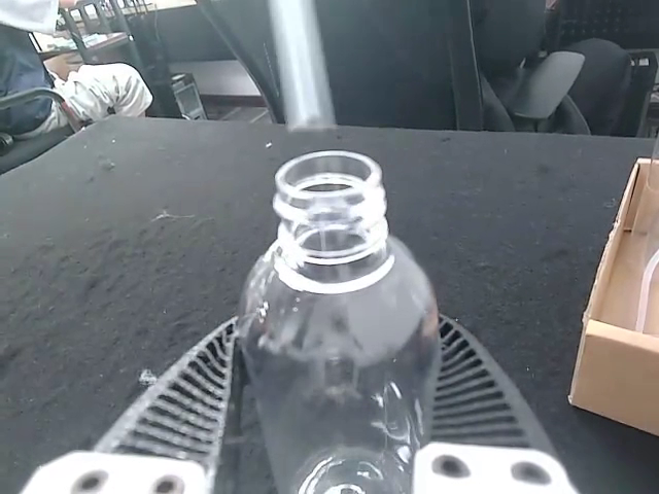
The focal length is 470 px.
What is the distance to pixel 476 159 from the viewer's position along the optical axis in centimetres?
38.0

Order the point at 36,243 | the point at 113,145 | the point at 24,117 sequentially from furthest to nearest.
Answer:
1. the point at 24,117
2. the point at 113,145
3. the point at 36,243

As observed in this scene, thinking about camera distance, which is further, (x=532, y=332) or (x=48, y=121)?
(x=48, y=121)

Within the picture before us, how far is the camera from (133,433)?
85 millimetres

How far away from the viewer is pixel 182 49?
2.192m

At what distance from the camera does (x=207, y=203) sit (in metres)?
0.407

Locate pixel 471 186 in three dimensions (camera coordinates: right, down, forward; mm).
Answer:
(111, -42, 353)

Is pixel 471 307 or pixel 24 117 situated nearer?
pixel 471 307

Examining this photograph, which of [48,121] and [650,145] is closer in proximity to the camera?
[650,145]

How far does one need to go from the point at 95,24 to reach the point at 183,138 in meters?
1.872

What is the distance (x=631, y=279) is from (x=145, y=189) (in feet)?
1.297

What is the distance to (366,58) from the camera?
684 millimetres

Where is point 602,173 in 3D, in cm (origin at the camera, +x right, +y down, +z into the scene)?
(19.9, -4.9, 33.4)

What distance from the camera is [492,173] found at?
361 mm

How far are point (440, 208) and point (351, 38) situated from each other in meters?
0.430

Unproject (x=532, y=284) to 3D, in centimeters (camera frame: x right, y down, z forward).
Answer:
(12.1, 2.4, 27.1)

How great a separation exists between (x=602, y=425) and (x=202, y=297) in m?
0.236

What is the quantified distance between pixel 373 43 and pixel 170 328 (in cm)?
52.6

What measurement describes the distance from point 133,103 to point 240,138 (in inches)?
49.91

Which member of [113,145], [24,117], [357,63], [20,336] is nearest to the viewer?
[20,336]

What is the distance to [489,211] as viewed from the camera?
12.90 inches

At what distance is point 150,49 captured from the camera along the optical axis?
210.1 centimetres

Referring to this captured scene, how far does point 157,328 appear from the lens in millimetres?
302
